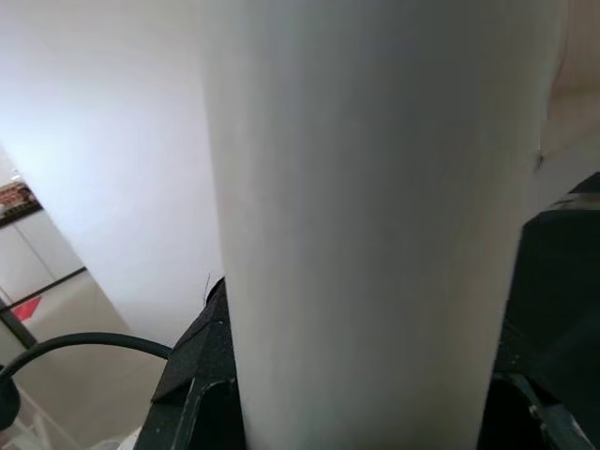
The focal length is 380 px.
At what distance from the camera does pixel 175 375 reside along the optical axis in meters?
0.063

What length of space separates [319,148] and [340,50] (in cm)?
1.1

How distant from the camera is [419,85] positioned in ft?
0.137

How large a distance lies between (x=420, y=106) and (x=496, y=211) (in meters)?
0.018

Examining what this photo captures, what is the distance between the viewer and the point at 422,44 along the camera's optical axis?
4.1 centimetres

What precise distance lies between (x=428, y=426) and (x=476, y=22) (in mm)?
54

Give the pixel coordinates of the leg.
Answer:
[376, 188]

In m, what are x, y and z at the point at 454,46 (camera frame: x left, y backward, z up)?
(-0.016, -0.041, 0.019)

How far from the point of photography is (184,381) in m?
0.061

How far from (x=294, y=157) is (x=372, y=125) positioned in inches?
0.40

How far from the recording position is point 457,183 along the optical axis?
4.7 centimetres

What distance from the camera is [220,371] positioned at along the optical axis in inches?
2.41

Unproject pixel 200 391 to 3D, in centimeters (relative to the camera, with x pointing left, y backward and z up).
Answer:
(1.6, -5.8, -2.6)

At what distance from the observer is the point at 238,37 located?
4.7 centimetres

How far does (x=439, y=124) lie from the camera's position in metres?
0.043
